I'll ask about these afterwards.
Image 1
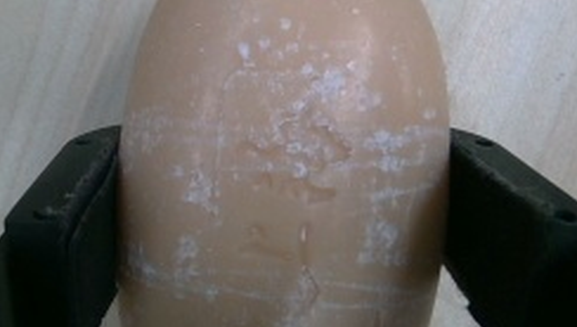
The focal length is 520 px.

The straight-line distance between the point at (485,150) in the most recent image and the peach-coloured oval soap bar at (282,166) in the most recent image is 0.039 m.
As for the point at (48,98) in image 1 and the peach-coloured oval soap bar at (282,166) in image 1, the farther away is the point at (48,98) in image 1.
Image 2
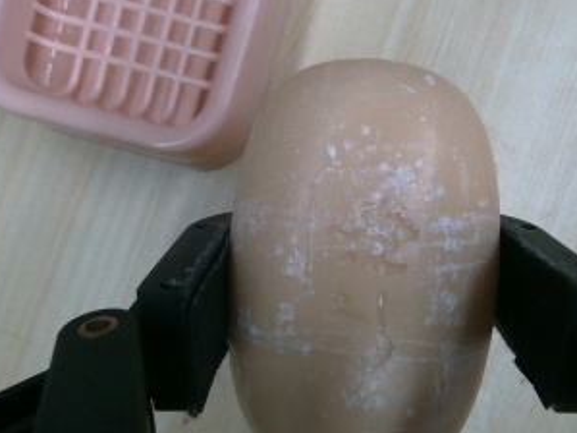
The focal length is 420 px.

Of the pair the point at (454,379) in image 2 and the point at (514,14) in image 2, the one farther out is the point at (514,14) in image 2.
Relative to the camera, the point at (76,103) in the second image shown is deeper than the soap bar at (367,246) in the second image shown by 0.058 m.
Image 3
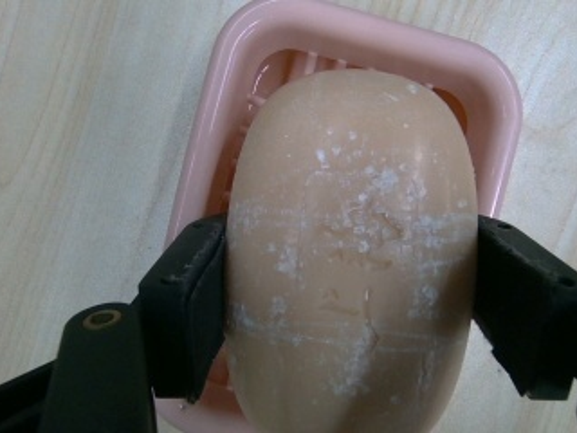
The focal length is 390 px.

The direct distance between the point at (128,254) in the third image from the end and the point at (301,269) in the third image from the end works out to 0.028 m.
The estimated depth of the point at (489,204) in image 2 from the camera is 0.078 m.
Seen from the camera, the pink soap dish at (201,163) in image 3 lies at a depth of 0.104 m.
